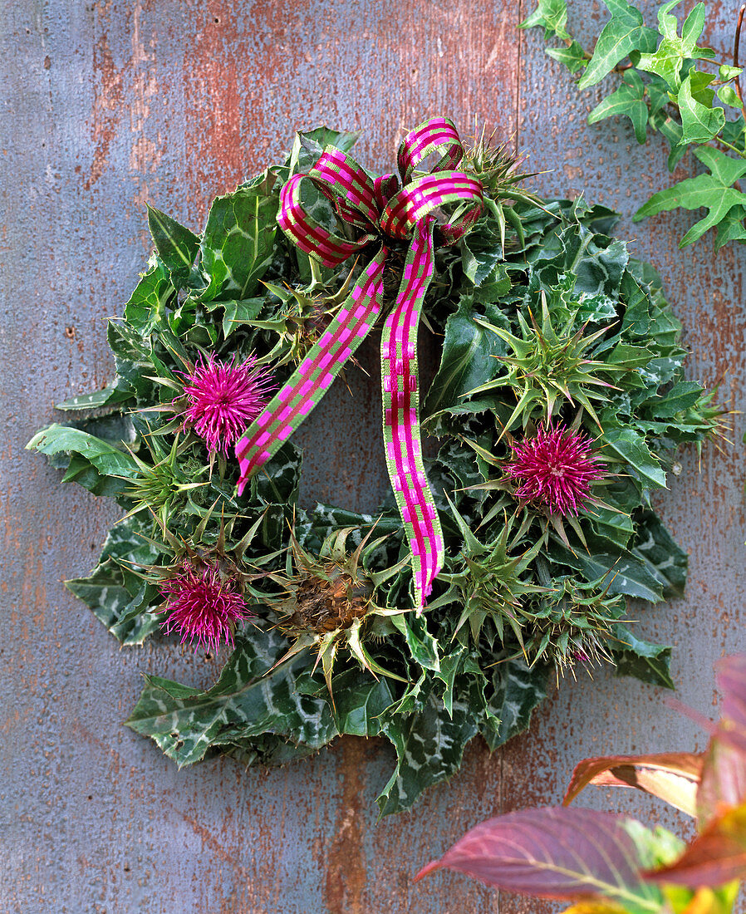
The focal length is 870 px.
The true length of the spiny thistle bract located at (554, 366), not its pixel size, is 4 inches.
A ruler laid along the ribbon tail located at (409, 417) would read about 9 inches.
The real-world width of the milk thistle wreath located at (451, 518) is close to 15 inches.
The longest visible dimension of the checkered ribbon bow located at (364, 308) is 11 inches.
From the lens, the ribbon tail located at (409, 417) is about 20 inches away.
